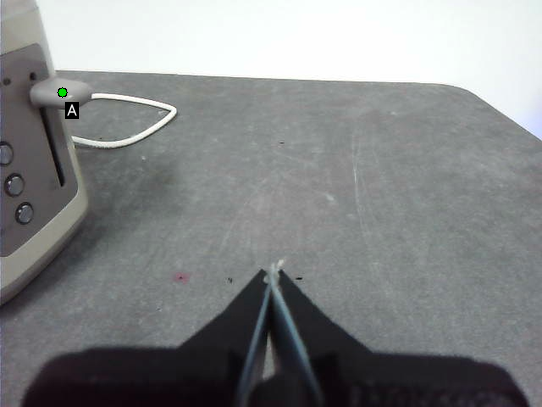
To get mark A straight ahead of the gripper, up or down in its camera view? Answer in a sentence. It has to go up to point at mark A.
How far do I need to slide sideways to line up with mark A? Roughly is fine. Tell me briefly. 131 millimeters left.
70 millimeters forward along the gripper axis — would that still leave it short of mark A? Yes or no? Yes
